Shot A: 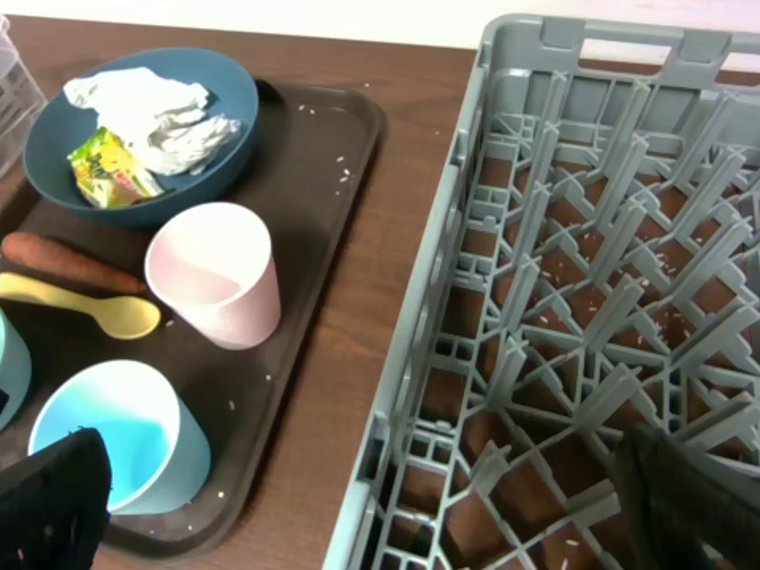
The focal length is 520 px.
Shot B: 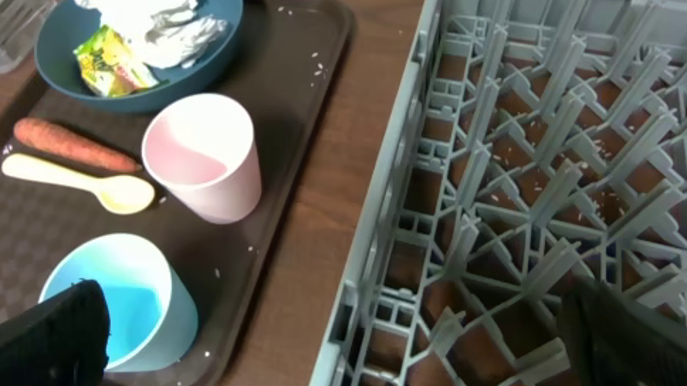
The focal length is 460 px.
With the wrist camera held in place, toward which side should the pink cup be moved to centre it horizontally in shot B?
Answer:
right
